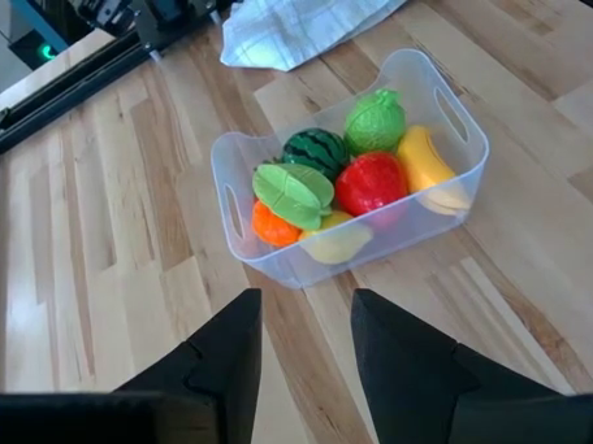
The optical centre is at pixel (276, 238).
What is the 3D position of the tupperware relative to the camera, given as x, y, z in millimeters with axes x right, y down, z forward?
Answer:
86, 5, 332
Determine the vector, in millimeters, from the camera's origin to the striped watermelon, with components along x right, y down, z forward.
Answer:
32, -74, 349
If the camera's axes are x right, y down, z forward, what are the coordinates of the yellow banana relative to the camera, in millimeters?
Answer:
119, -58, 328
